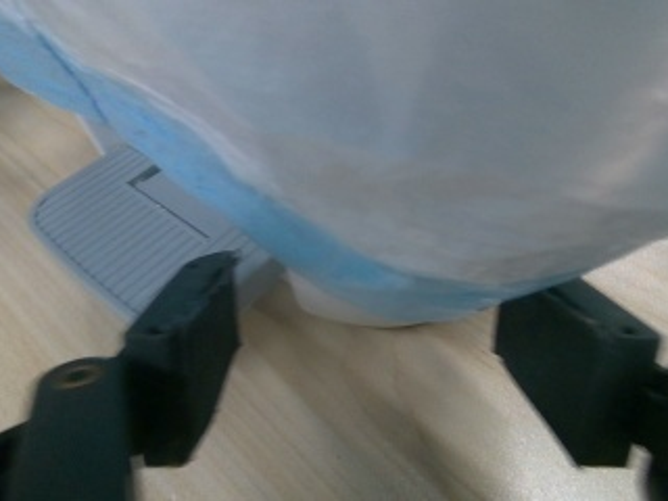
How much more remote from the camera is the surface at (72, 241) than the surface at (163, 441)?
Options: 2.4cm | 0.5cm | 1.1cm | 5.0cm
5.0cm
Please compare the surface at (433, 312) and the surface at (545, 376) and say which is nearer to the camera.
Options: the surface at (545, 376) | the surface at (433, 312)
the surface at (545, 376)
How far does the camera sit from the surface at (42, 122)?
Options: 66.8cm | 11.1cm | 36.7cm | 20.2cm
20.2cm
The surface at (433, 312) from the surface at (42, 122), distance?
Options: 19.5cm | 31.3cm | 50.3cm
19.5cm
